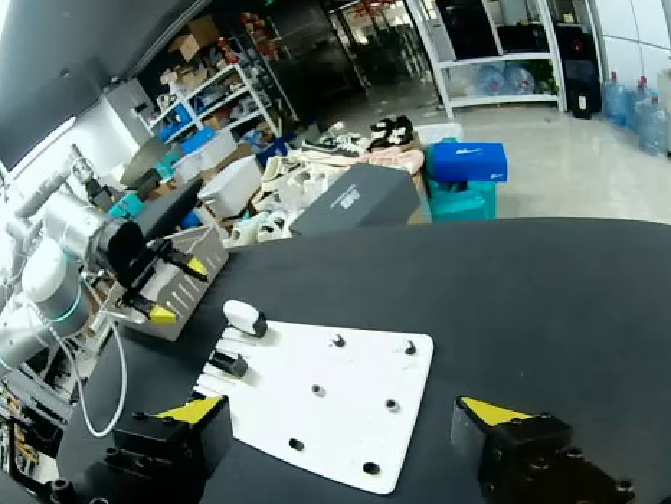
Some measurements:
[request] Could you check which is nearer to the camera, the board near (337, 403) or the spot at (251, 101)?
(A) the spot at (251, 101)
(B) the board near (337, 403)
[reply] (B)
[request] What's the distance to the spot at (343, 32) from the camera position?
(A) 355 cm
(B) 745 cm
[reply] (A)
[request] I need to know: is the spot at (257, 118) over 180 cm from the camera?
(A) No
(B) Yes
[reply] (B)
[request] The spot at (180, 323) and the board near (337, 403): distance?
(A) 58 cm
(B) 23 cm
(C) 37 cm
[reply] (C)
